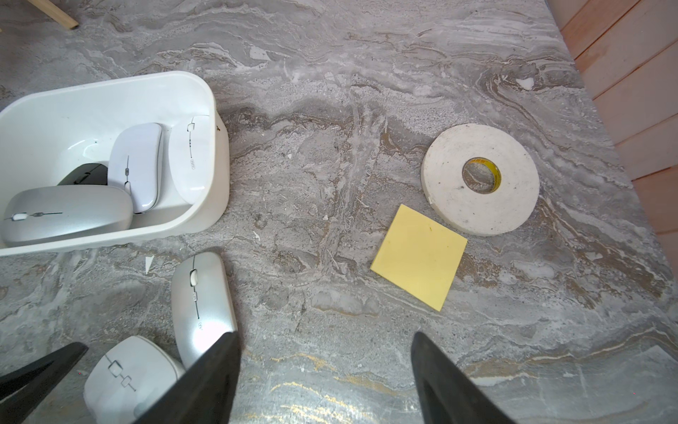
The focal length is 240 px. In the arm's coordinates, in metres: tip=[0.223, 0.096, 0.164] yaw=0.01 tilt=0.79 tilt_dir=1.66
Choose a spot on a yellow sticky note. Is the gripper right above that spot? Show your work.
Yellow sticky note: pixel (417, 258)
Spot straight below the gripper: (339, 313)
Offset right in the image ≈ 0.083 m
Offset up in the image ≈ 0.051 m
Image right, in the arm's axes = (cos(yaw), sin(yaw)) = (cos(0.01), sin(0.01)) = (1.000, 0.010)
Image up, in the arm's axes = (-sin(yaw), cos(yaw)) = (-0.010, 1.000)
Move = offset right × image right + offset up × image up = 0.083 × (1.000, 0.010) + 0.051 × (-0.010, 1.000) = (0.082, 0.052) m
Target = tip + move = (0.223, 0.096) + (0.082, 0.052) = (0.305, 0.148) m
Length of the move = √(0.082² + 0.052²) = 0.097 m
Lined up (within 0.02 m)? 0.097 ≥ 0.02, so no
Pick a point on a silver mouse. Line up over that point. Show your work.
Silver mouse: pixel (203, 315)
Spot straight below the gripper: (339, 313)
Offset right in the image ≈ -0.129 m
Offset up in the image ≈ -0.001 m
Image right, in the arm's axes = (cos(yaw), sin(yaw)) = (cos(0.01), sin(0.01)) = (1.000, 0.010)
Image up, in the arm's axes = (-sin(yaw), cos(yaw)) = (-0.010, 1.000)
Move = offset right × image right + offset up × image up = -0.129 × (1.000, 0.010) + (-0.001) × (-0.010, 1.000) = (-0.129, -0.002) m
Target = tip + move = (0.223, 0.096) + (-0.129, -0.002) = (0.094, 0.094) m
Length of the move = √((-0.129)² + (-0.002)²) = 0.129 m
Lined up before moving (within 0.02 m)? 0.129 ≥ 0.02, so no
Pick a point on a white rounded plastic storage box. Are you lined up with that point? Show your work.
White rounded plastic storage box: pixel (62, 127)
Spot straight below the gripper: (339, 313)
Offset right in the image ≈ -0.334 m
Offset up in the image ≈ 0.195 m
Image right, in the arm's axes = (cos(yaw), sin(yaw)) = (cos(0.01), sin(0.01)) = (1.000, 0.010)
Image up, in the arm's axes = (-sin(yaw), cos(yaw)) = (-0.010, 1.000)
Move = offset right × image right + offset up × image up = -0.334 × (1.000, 0.010) + 0.195 × (-0.010, 1.000) = (-0.336, 0.192) m
Target = tip + move = (0.223, 0.096) + (-0.336, 0.192) = (-0.113, 0.288) m
Length of the move = √((-0.336)² + 0.192²) = 0.387 m
Lined up (within 0.02 m)? 0.387 ≥ 0.02, so no
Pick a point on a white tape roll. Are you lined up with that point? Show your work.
White tape roll: pixel (493, 212)
Spot straight below the gripper: (339, 313)
Offset right in the image ≈ 0.166 m
Offset up in the image ≈ 0.095 m
Image right, in the arm's axes = (cos(yaw), sin(yaw)) = (cos(0.01), sin(0.01)) = (1.000, 0.010)
Image up, in the arm's axes = (-sin(yaw), cos(yaw)) = (-0.010, 1.000)
Move = offset right × image right + offset up × image up = 0.166 × (1.000, 0.010) + 0.095 × (-0.010, 1.000) = (0.165, 0.097) m
Target = tip + move = (0.223, 0.096) + (0.165, 0.097) = (0.388, 0.193) m
Length of the move = √(0.165² + 0.097²) = 0.191 m
Lined up (within 0.02 m)? 0.191 ≥ 0.02, so no
